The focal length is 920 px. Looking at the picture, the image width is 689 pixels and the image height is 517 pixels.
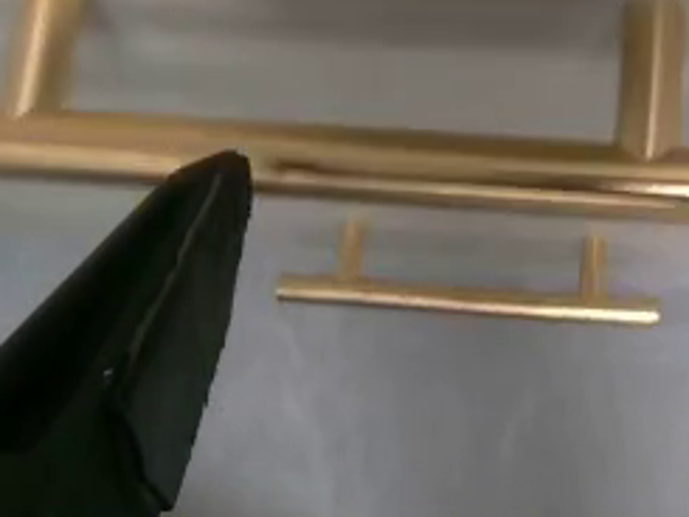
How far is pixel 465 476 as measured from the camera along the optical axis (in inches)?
21.71

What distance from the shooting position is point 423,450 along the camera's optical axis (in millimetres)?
560

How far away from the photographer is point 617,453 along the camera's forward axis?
20.94 inches

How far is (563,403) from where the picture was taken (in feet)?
1.784

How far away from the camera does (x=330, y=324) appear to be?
58.3 centimetres

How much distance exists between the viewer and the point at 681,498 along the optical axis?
51.9cm

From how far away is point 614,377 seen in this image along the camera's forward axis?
53.8 cm

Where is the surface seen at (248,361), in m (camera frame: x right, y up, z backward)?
(-0.054, -0.062, -0.589)

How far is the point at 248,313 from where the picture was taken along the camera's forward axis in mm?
597

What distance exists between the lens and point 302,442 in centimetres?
57.8
